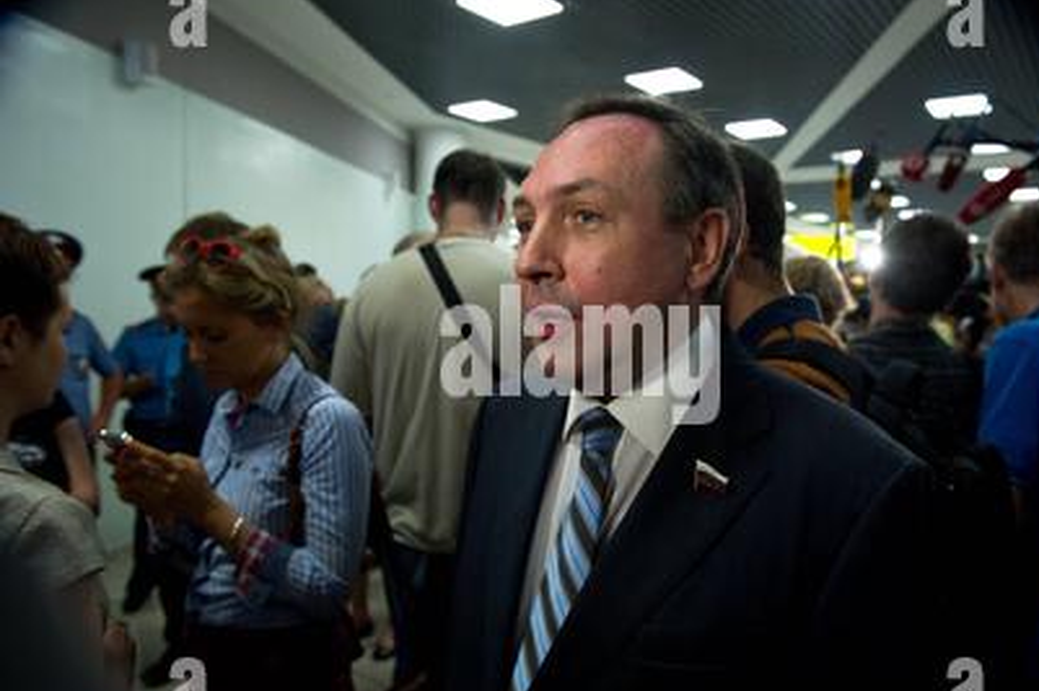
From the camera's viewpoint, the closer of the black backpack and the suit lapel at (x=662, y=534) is the suit lapel.
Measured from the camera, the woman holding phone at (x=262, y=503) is 1063mm away.
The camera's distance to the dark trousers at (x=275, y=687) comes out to 1043mm.
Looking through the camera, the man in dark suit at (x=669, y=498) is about 752mm away.
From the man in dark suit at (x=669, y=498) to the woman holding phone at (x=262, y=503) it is 596mm.
